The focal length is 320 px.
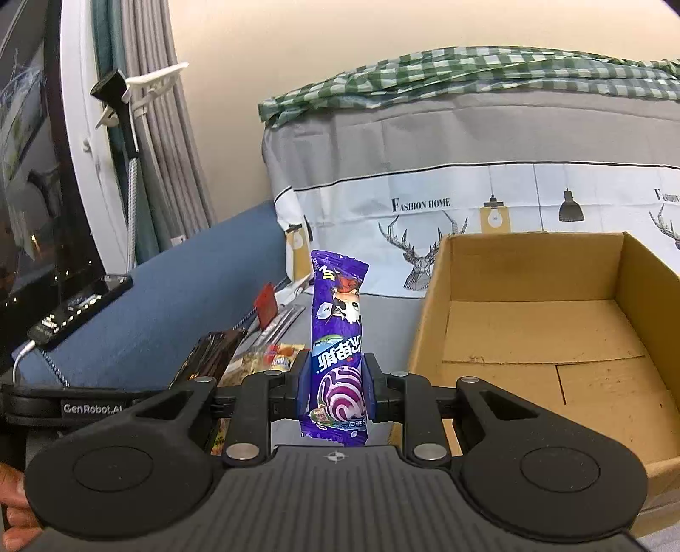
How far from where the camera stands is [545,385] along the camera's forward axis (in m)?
0.260

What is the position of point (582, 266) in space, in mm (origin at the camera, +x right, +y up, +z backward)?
(328, 25, -333)

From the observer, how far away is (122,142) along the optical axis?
2.333 feet

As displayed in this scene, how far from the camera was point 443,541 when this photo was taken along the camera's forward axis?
0.033m

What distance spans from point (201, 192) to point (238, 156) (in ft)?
0.620

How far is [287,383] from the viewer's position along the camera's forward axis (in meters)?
0.099

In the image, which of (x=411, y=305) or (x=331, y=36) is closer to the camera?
(x=411, y=305)

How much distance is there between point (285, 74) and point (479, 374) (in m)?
0.921

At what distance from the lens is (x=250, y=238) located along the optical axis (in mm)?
564

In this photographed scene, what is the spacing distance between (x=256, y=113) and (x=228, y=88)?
0.492 ft

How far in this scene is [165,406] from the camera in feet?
0.241

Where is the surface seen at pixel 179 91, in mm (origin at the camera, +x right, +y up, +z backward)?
(-558, 683, -868)

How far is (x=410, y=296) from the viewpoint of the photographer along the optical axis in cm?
52.6

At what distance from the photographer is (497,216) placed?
553 millimetres

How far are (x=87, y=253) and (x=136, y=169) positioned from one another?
447mm

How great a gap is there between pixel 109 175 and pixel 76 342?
853 millimetres

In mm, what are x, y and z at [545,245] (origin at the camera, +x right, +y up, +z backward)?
(267, 51, -343)

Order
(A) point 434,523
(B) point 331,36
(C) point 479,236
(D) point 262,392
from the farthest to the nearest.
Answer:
(B) point 331,36
(C) point 479,236
(D) point 262,392
(A) point 434,523

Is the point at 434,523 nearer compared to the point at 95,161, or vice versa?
the point at 434,523

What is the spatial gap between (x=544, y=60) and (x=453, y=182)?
1.215 ft

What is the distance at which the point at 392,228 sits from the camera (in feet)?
2.137

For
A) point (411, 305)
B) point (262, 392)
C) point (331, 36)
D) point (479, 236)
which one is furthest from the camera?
point (331, 36)

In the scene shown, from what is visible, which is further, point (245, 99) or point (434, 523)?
point (245, 99)
